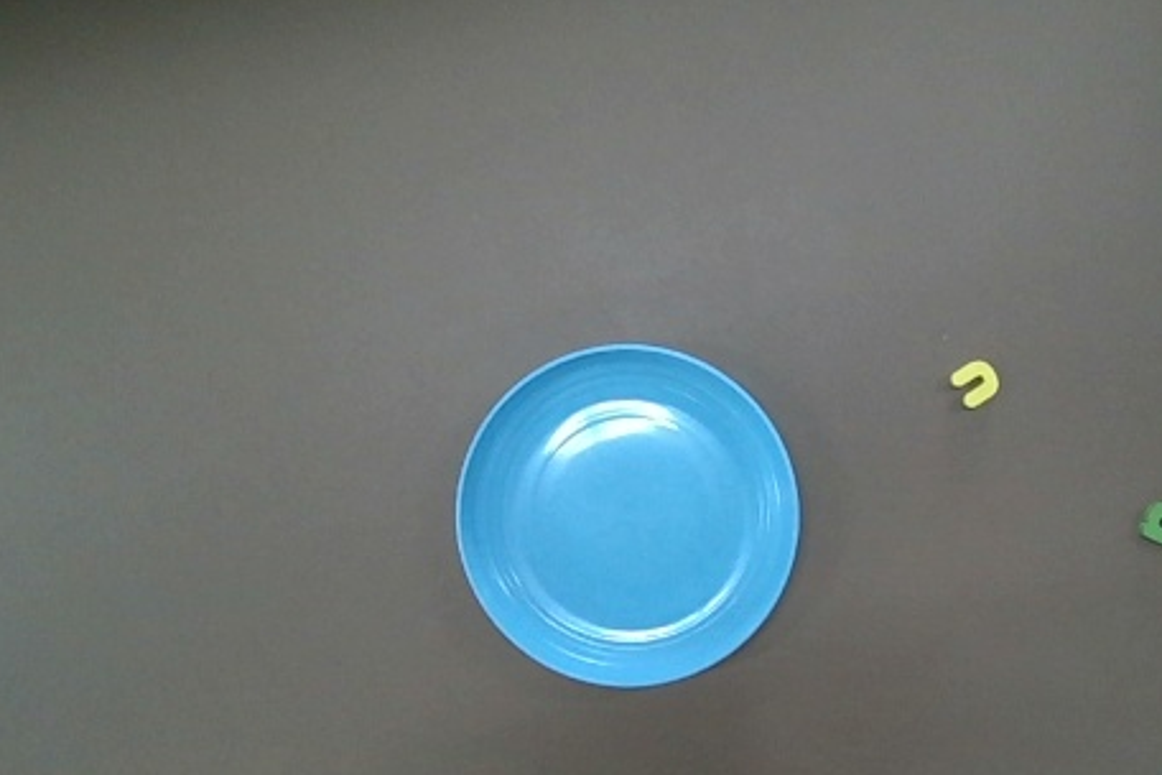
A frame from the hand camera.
width across the blue plate (centimeters) ... 19.7
camera-to-blue plate distance (centimeters) ... 58.5
